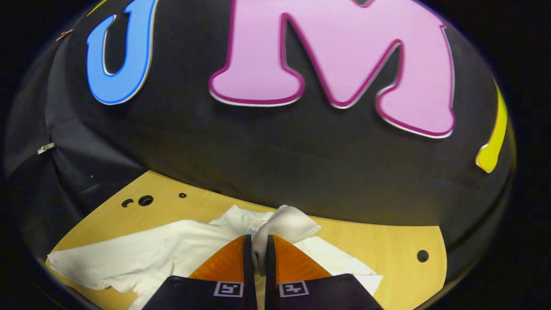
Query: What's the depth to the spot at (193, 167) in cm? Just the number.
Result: 36.4
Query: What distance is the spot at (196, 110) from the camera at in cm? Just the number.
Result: 23.9
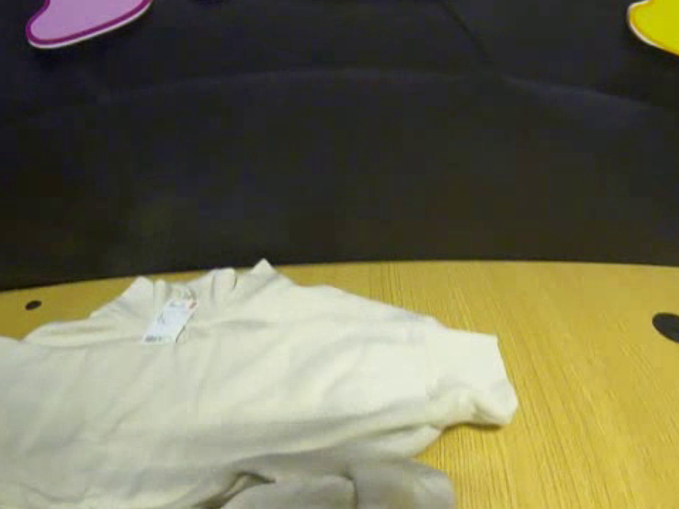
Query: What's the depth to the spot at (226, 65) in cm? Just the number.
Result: 34.6
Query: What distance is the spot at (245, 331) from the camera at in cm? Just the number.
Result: 36.8
